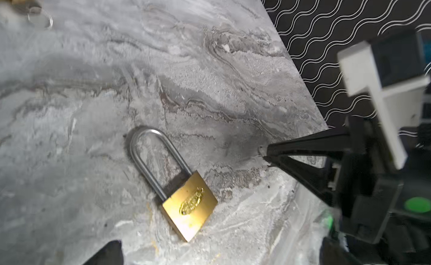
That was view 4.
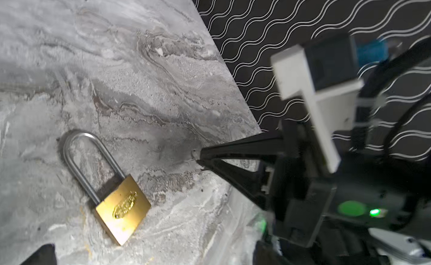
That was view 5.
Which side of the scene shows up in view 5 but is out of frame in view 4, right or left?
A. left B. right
B. right
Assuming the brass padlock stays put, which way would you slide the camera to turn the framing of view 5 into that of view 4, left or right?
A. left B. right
A. left
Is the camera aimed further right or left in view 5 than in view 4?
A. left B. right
B. right
